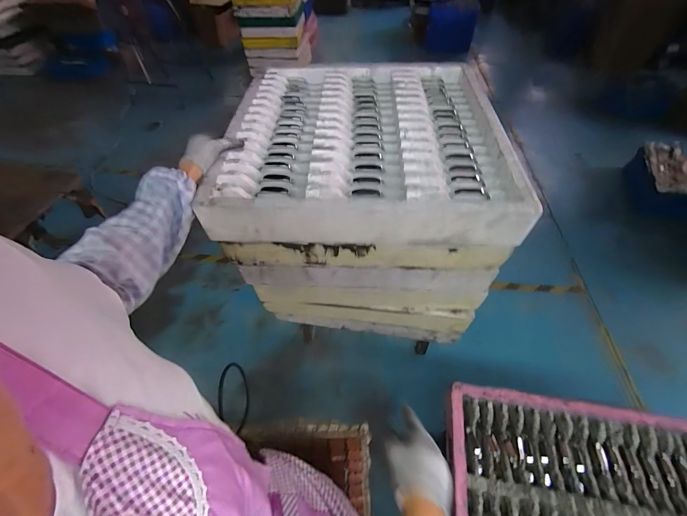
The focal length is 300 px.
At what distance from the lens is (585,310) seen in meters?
1.50

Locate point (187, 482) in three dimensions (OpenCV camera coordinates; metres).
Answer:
(-0.108, 0.155, 0.209)

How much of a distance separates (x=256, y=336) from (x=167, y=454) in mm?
1250

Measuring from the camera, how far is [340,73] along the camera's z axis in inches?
30.74

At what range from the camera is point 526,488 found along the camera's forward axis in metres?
0.63

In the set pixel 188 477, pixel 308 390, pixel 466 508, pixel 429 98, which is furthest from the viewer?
pixel 308 390

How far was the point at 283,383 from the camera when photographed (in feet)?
4.24

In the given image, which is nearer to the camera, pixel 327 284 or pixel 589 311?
pixel 327 284

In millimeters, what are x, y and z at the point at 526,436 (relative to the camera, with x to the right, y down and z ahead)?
(425, 414, 700)

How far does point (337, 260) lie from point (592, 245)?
225.9 cm

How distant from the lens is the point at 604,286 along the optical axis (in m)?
1.97

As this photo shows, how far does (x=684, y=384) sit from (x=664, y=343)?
0.713 feet

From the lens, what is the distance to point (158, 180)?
1.610 feet

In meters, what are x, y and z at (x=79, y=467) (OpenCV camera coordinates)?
(-0.150, 0.119, 0.172)

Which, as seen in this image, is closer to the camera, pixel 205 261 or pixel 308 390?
pixel 308 390

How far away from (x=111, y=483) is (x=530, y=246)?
195.4 centimetres

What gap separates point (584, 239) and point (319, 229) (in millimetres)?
2367

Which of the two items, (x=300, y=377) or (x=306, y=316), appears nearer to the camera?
(x=306, y=316)

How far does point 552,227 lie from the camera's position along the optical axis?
6.119 ft

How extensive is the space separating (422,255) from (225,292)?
1.31 m

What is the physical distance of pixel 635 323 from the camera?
1.79 meters

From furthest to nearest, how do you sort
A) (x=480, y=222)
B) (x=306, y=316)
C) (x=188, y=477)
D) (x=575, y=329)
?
(x=575, y=329) → (x=306, y=316) → (x=480, y=222) → (x=188, y=477)

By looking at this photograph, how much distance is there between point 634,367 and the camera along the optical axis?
1.69 meters
